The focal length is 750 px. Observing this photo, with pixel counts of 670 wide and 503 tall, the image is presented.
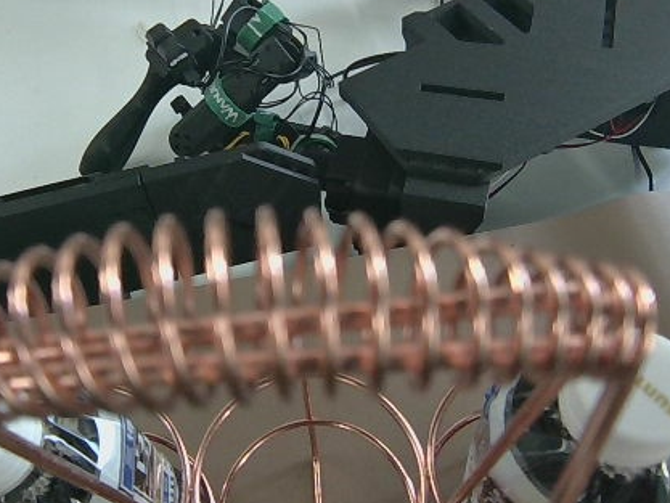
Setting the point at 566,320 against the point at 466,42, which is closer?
the point at 566,320

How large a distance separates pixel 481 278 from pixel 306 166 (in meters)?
0.364

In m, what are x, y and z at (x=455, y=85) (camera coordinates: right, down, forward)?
(0.079, -0.109, 0.495)

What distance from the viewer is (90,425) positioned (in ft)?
0.721

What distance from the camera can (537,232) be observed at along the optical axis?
46.1cm

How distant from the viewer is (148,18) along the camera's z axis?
28.22 inches

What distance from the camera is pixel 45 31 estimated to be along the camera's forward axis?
71.1 centimetres

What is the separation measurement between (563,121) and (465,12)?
0.124 m

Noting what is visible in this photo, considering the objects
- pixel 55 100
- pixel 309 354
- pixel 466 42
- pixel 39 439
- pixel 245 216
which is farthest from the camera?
pixel 55 100

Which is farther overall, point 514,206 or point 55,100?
point 55,100

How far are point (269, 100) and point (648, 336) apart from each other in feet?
1.653

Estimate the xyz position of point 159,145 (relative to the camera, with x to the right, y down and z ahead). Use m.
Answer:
(-0.152, -0.092, 0.636)

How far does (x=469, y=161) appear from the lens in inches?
18.07

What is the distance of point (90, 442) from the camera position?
21.7cm

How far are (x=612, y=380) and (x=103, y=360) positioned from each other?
3.10 inches

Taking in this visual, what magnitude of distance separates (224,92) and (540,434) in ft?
1.226

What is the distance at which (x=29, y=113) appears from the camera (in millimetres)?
658

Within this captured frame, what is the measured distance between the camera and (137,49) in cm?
69.7

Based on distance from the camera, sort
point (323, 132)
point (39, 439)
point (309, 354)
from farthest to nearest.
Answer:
point (323, 132), point (39, 439), point (309, 354)

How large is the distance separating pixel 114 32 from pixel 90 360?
67.4 cm

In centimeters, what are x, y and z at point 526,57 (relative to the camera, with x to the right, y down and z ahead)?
(12.8, -13.1, 50.6)

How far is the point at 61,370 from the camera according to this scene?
10.2 cm

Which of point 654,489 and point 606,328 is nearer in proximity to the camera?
point 606,328
